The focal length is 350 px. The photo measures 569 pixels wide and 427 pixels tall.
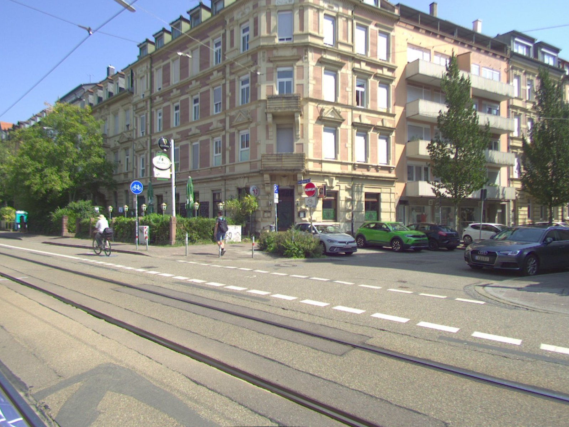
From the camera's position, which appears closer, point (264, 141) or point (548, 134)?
point (264, 141)

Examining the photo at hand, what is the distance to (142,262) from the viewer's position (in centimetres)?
1268

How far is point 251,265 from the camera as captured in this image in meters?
12.3

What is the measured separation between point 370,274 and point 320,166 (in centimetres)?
1280

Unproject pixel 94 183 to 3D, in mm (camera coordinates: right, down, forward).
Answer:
(-17772, -2732, 32391)

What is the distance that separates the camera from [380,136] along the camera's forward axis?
25.3 meters

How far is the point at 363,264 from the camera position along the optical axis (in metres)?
12.9

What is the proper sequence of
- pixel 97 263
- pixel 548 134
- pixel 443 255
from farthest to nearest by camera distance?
pixel 548 134 → pixel 443 255 → pixel 97 263

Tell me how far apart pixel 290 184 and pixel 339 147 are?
13.5ft

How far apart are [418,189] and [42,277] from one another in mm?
22757

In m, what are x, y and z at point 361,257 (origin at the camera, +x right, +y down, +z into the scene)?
(3.44, 1.89, 15.99)

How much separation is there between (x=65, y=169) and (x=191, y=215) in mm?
13378

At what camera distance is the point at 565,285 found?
27.8ft

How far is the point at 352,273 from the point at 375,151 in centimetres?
1608

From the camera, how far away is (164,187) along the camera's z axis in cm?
2947

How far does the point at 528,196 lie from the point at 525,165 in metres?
2.85

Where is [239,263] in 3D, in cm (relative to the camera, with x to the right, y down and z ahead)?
(-168, 181, 1317)

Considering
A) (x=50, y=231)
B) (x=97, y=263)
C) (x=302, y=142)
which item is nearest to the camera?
(x=97, y=263)

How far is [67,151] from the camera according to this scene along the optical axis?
27957mm

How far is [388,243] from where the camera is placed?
61.1ft

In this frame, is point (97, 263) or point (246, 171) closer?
point (97, 263)

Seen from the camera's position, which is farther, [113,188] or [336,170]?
[113,188]

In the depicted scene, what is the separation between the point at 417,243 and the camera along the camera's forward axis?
17836 millimetres
